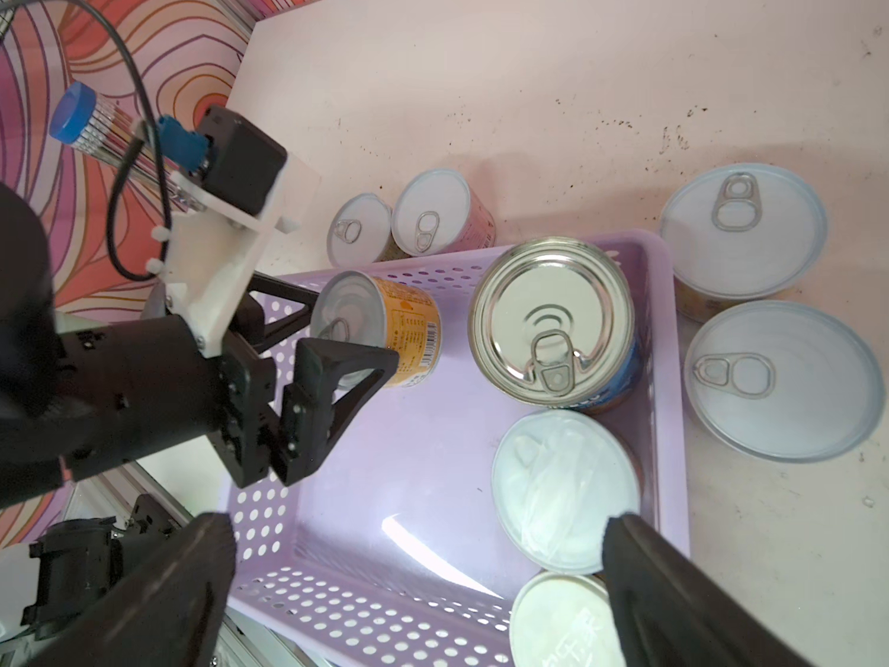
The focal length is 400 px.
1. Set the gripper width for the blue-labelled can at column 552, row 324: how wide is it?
8.9 cm
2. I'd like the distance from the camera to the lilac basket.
34.3 cm
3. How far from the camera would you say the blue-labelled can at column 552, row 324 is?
21.4 cm
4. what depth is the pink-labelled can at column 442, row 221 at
33.1 cm
